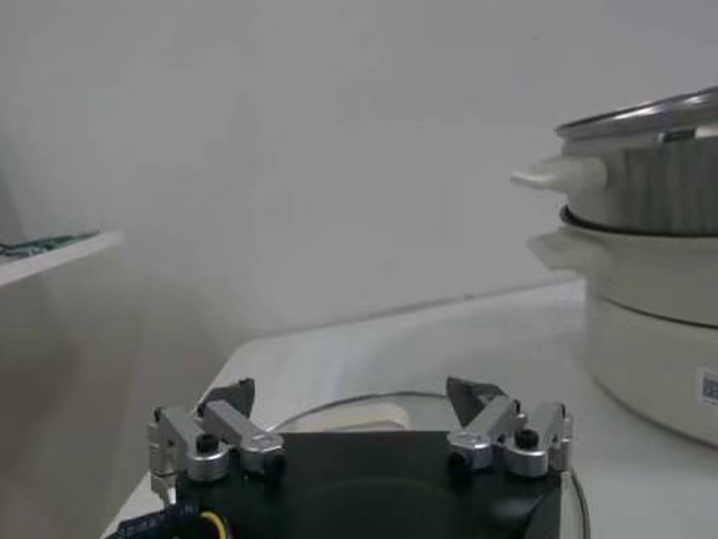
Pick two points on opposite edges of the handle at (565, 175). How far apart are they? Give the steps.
Real size ≈ 6.7 cm
Edge pixels: (510, 175), (605, 175)
Size in the image = 605 - 510 = 95 px
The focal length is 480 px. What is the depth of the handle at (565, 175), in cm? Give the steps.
Depth = focal length · real size / size in the image = 480 · 6.7 / 95 = 33.9 cm
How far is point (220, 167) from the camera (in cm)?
69.4
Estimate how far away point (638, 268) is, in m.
0.312
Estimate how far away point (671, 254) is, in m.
0.288
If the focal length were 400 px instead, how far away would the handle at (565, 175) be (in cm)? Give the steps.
Depth = focal length · real size / size in the image = 400 · 6.7 / 95 = 28.2 cm
